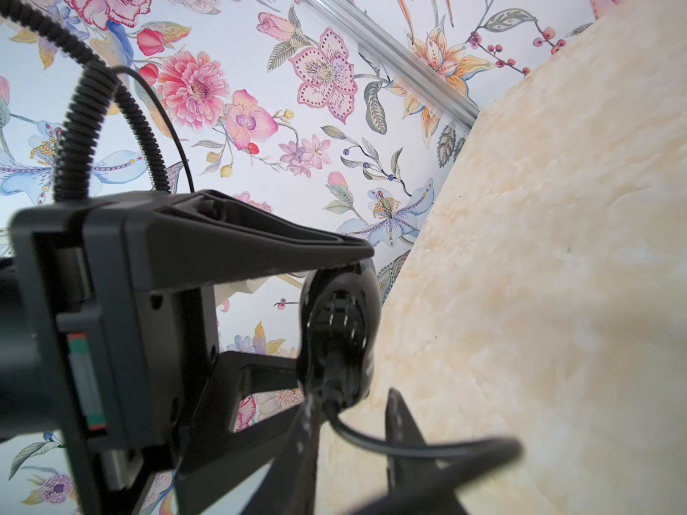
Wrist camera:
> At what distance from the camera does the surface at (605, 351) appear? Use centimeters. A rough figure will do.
around 17 cm
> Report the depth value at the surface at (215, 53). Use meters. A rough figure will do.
around 0.51 m
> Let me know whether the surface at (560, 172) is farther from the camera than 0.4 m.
no
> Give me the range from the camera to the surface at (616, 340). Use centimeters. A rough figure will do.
around 17 cm
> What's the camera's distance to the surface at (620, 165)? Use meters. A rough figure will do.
around 0.22 m
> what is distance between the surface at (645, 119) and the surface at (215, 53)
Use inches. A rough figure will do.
around 24 in
